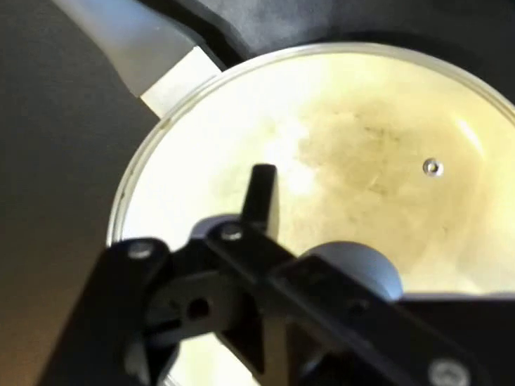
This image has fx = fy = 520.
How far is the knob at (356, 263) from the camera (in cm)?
26.6
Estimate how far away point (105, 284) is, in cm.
9.7
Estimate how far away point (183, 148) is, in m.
0.32
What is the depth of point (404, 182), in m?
0.36
